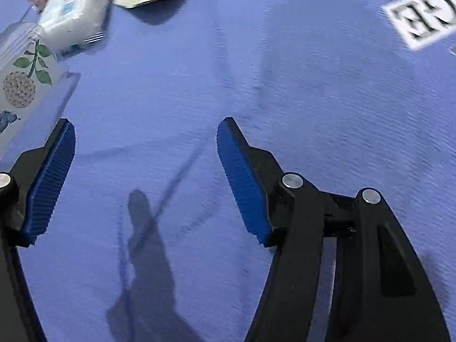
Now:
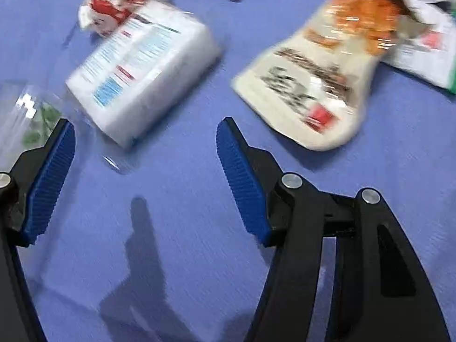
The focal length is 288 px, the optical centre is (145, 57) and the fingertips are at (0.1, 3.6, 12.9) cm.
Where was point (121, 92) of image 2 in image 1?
[53, 22]
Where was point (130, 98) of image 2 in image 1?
[58, 24]
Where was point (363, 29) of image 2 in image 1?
out of view
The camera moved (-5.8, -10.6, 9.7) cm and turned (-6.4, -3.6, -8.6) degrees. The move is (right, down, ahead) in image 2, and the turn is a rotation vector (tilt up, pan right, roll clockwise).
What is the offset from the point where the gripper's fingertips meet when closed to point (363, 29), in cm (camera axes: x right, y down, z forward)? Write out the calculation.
In image 1: out of view, so can't triangulate
Estimated depth ≈ 13.1 cm
Right of the camera ≈ 12.6 cm
Down from the camera ≈ -1.7 cm
From the fingertips = (right, down, depth) - fingertips = (12.6, -1.7, 13.1) - (0.1, 3.6, 12.9) = (12.5, -5.3, 0.2) cm
Between the fingers? no
